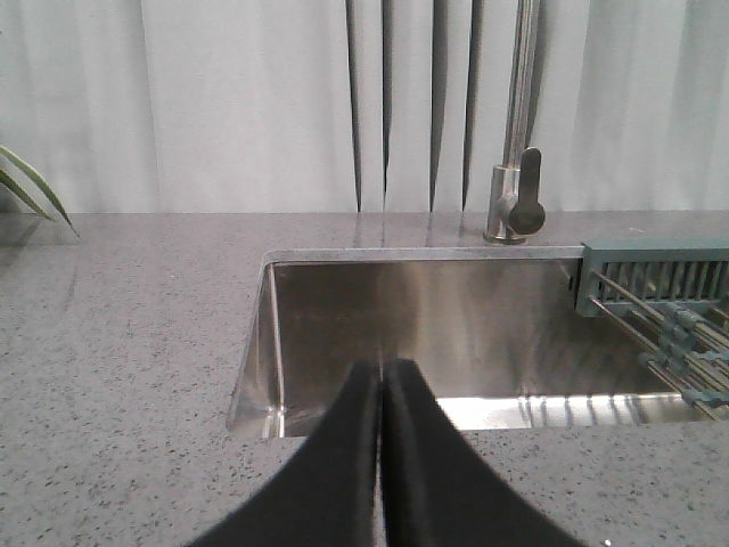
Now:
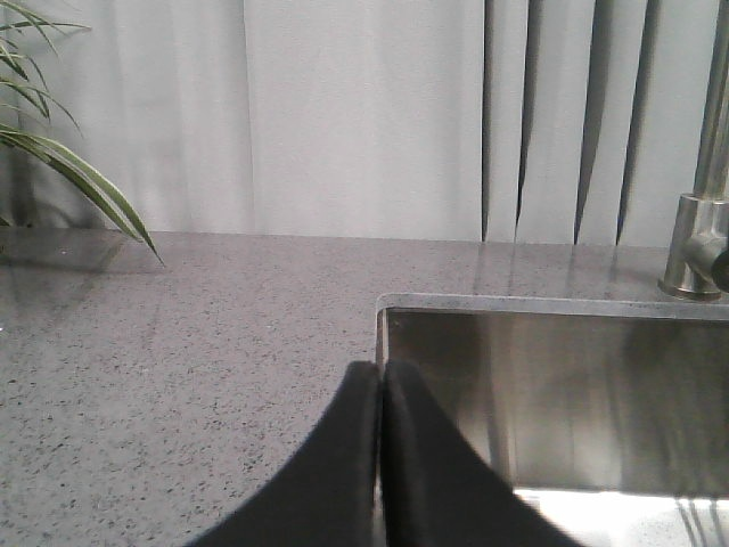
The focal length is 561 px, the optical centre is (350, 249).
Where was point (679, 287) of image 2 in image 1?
[496, 236]
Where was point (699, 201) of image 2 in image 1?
[505, 169]
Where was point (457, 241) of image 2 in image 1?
[336, 212]
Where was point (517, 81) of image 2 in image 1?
[376, 78]
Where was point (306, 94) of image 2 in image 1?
[201, 89]
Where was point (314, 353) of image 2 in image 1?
[208, 292]
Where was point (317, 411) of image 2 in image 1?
[207, 325]
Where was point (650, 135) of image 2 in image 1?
[482, 121]
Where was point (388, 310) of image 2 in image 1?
[274, 264]
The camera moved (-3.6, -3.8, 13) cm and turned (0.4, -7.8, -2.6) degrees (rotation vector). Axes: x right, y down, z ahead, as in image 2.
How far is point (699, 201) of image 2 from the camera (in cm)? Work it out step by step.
Same point in image 1: (505, 169)
Lens distortion: small
With the camera's turn undone = (505, 169) rotated by (-0.4, 7.8, 2.6) degrees = (594, 178)
Disparity in x = 594 − 699 = -105 px
Pixels from centre = 594 − 350 = 244 px
Depth = (focal length × move right − pixels from centre × move ahead) / disparity = (561 × (-3.6) − 244 × 13) / (-105) = (-2019.6 − 3172) / (-105) = -5191.6 / (-105) = 49.4 cm
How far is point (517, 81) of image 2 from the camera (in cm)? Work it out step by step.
Same point in image 1: (376, 78)
Lens distortion: small
With the camera's turn undone = (376, 78) rotated by (-0.4, 7.8, 2.6) degrees = (461, 83)
Disparity in x = 461 − 517 = -56 px
Pixels from centre = 461 − 350 = 111 px
Depth = (focal length × move right − pixels from centre × move ahead) / disparity = (561 × (-3.6) − 111 × 13) / (-56) = (-2019.6 − 1443) / (-56) = -3462.6 / (-56) = 61.8 cm
